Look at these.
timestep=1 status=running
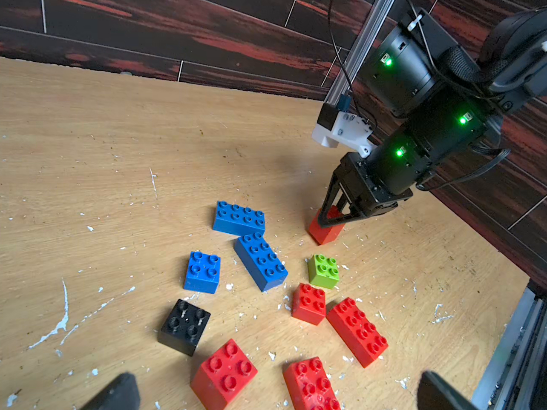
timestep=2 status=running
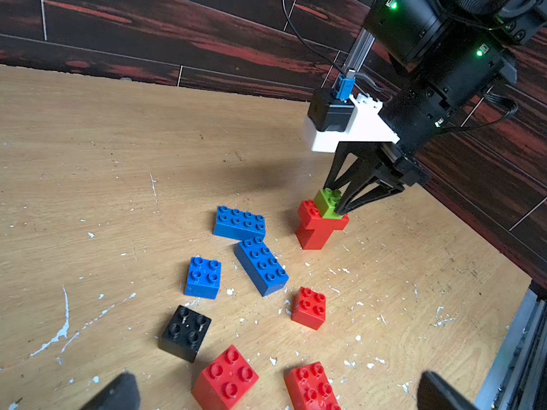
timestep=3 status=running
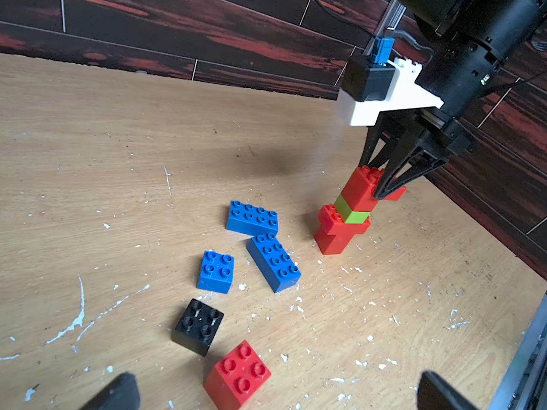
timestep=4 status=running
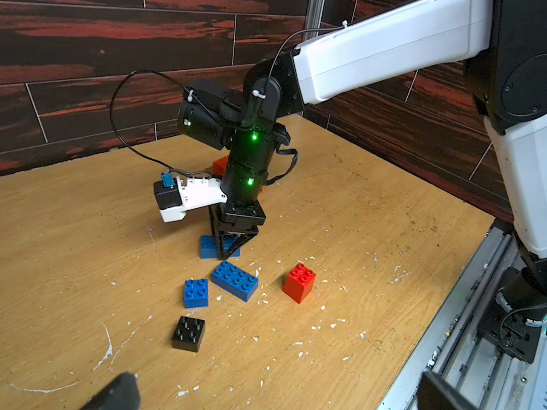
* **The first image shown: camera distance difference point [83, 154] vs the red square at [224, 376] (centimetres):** 15.1
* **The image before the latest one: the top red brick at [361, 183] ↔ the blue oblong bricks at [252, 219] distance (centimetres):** 13.3
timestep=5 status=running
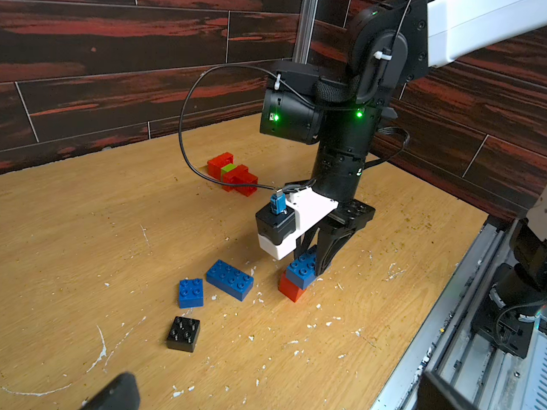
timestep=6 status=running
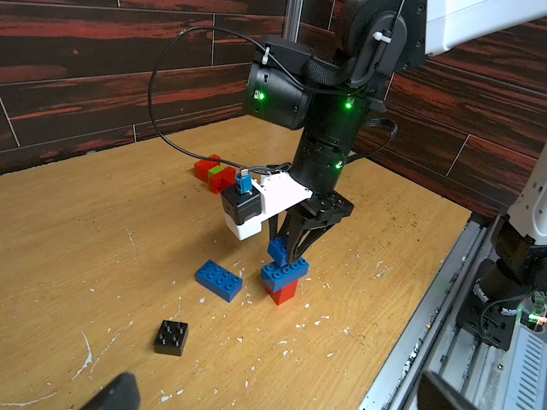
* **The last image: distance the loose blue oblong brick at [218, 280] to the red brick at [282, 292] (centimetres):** 9.2
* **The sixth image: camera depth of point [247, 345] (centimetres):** 36.0
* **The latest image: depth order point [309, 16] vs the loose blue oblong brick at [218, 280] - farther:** point [309, 16]
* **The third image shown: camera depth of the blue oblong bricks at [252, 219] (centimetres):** 35.1
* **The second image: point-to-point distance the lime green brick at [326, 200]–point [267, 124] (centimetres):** 34.9
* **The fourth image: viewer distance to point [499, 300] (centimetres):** 45.9
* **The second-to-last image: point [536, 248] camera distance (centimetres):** 39.2
